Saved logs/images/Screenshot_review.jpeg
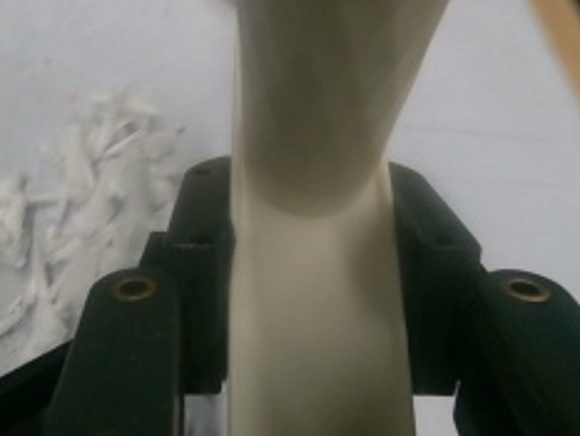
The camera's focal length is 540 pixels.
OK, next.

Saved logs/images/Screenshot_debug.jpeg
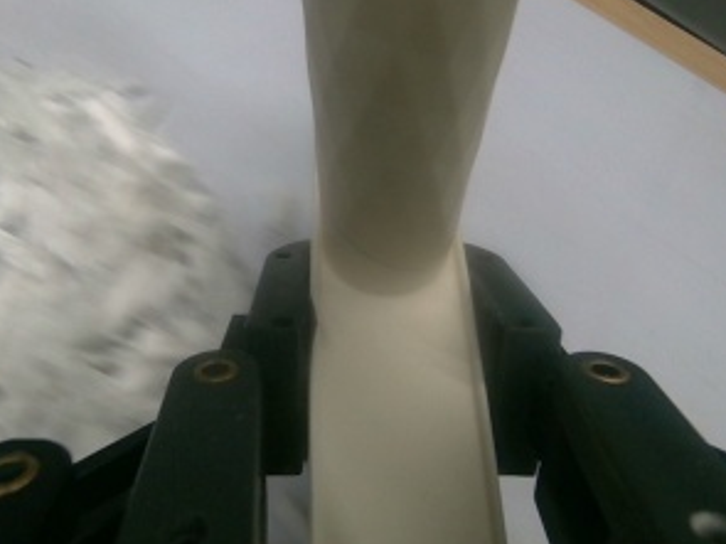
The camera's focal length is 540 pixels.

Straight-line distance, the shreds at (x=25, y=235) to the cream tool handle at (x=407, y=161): 131 millimeters.
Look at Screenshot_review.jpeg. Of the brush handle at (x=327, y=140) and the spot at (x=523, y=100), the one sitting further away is the spot at (x=523, y=100).
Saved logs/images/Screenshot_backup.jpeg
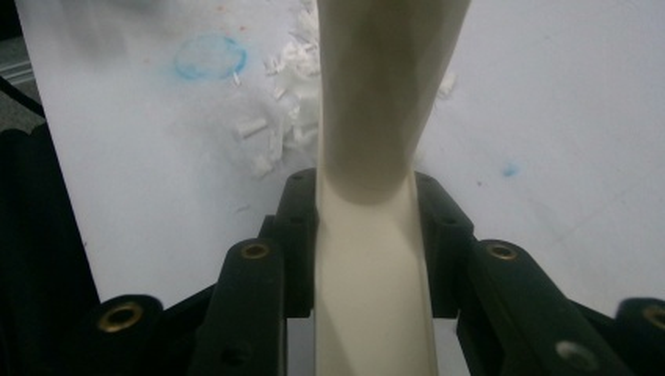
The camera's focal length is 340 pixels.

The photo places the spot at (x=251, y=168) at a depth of 196 millimeters.
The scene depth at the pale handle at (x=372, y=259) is 83 millimeters.
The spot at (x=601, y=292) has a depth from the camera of 175 millimeters.
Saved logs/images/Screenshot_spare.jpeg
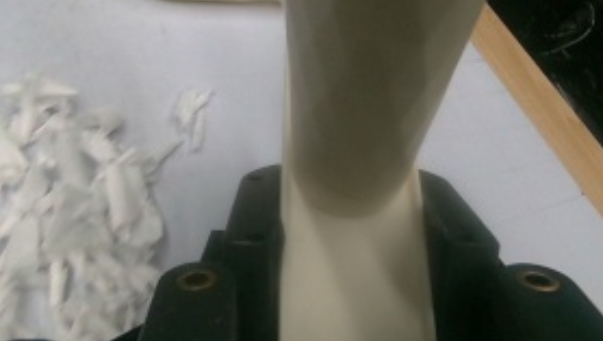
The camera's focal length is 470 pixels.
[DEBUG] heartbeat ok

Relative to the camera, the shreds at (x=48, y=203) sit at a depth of 174 millimeters.
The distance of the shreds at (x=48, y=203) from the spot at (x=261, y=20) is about 169 millimeters.
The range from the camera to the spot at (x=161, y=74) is 236 millimeters.
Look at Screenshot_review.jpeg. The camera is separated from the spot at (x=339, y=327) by 82 millimeters.
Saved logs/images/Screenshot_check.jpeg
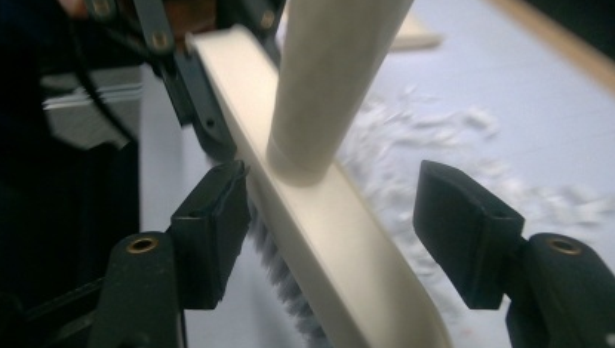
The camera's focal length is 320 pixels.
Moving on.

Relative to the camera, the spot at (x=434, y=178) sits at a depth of 91 millimeters.
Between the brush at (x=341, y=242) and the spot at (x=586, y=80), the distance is 450 millimeters.
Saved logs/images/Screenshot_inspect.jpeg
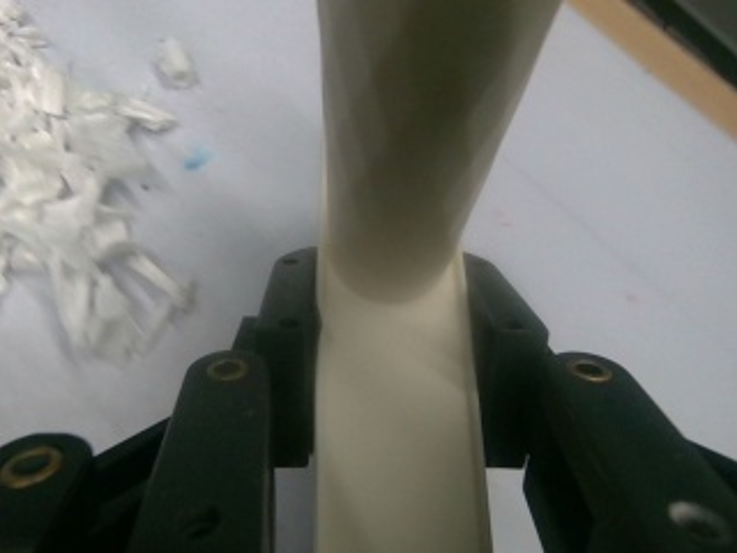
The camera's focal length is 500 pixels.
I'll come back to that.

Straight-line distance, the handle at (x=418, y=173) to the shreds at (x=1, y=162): 169 millimeters.
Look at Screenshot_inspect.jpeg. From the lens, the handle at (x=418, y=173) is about 74 millimeters away.
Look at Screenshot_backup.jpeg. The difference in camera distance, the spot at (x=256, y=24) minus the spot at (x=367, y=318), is 179 millimeters.
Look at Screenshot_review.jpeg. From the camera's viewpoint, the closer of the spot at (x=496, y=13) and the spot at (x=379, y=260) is the spot at (x=379, y=260).
